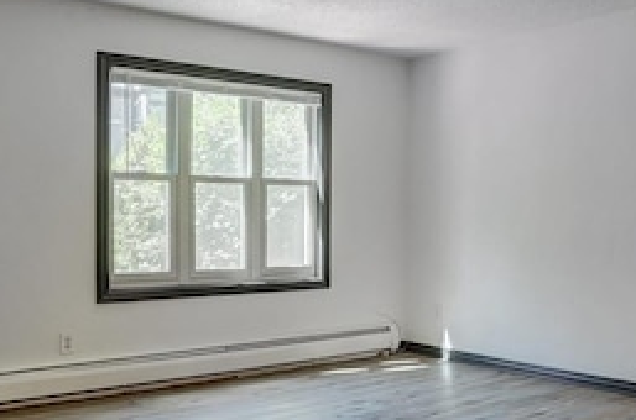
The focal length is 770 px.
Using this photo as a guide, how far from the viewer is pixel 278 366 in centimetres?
563

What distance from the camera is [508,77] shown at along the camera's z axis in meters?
5.71

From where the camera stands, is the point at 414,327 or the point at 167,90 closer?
the point at 167,90

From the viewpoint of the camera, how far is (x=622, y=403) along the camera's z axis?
15.1 ft

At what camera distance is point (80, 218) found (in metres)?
4.85

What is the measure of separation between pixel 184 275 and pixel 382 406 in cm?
168

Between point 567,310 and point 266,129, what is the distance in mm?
2527

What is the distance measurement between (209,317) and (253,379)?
0.53m

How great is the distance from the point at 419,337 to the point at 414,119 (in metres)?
1.83

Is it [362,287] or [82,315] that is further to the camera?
[362,287]

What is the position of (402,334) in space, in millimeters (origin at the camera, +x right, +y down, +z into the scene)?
(722, 1072, 6537)

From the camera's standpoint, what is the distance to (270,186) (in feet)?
19.0

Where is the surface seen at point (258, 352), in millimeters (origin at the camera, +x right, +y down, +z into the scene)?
(-421, 1026, 5519)

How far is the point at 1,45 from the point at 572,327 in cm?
407

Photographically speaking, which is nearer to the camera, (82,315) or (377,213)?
(82,315)

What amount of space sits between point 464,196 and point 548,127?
91cm

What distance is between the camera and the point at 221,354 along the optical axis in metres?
5.34

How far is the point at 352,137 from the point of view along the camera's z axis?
621 cm

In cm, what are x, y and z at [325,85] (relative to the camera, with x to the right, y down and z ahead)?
(6, -96, 601)

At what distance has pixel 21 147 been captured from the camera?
4.65 meters

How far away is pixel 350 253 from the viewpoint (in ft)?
20.3
